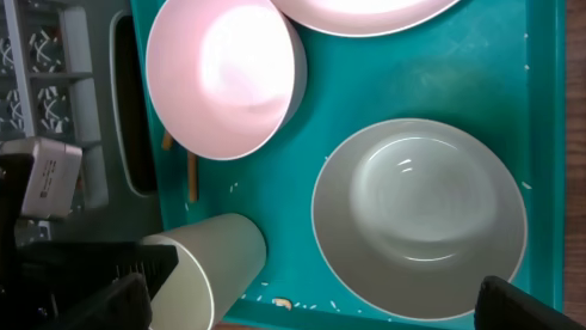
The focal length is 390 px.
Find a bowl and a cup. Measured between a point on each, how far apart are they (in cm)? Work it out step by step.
Bowl: at (224, 48), depth ≈ 29.3 cm
Cup: at (220, 244), depth ≈ 27.1 cm
Gap in the image plane ≈ 14.3 cm
Depth gap = 29.3 - 27.1 = 2.2 cm
Total distance = √(gap in the image plane² + depth gap²) = √(14.3² + 2.2²) = 14.5 cm
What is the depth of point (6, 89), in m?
0.405
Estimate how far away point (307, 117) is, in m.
0.284
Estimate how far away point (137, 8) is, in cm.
31.7
